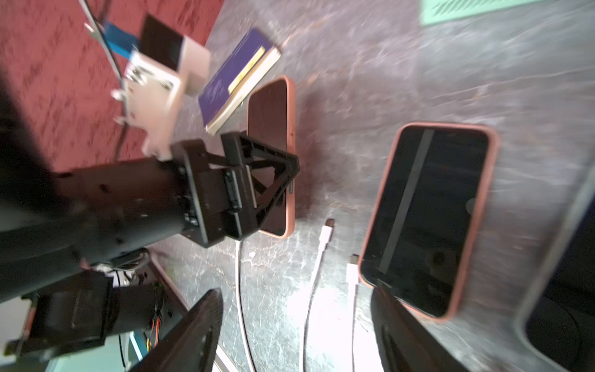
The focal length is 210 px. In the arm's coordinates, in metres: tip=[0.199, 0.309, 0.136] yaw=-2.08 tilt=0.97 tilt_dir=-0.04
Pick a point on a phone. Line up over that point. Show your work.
Phone: at (424, 222)
Where the gripper would land: (367, 285)
Error right in the image ≈ 0.052 m
Error up in the image ≈ 0.048 m
Image right, in the arm's axes = (cos(yaw), sin(yaw)) = (cos(-2.08), sin(-2.08)) = (-0.487, -0.873)
Image up, in the arm's axes = (-sin(yaw), cos(yaw)) = (0.873, -0.487)
Move = error right * image right + error up * image up = 0.052 * (-0.487, -0.873) + 0.048 * (0.873, -0.487) = (0.017, -0.069) m
Goal = tip + move = (0.199, 0.309) + (0.017, -0.069) = (0.216, 0.240) m
Length of the move = sqrt(0.017^2 + (-0.069)^2) = 0.071 m
Lined up to begin with (within 0.02 m)? 0.071 >= 0.02, so no
